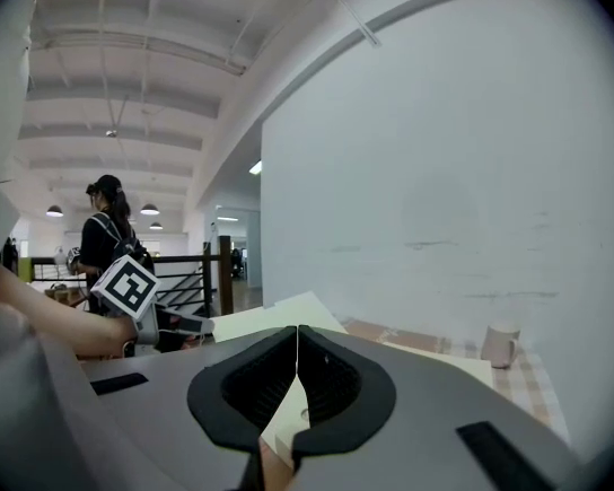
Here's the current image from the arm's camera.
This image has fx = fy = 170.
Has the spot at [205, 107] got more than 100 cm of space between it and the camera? yep
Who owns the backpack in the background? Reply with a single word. Unknown
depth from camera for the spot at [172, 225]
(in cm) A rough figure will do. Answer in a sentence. I'd say 471 cm.
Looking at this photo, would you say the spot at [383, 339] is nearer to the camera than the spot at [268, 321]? nope
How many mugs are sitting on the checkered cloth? There is one mug on the checkered cloth.
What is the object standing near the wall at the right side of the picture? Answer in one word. Mug
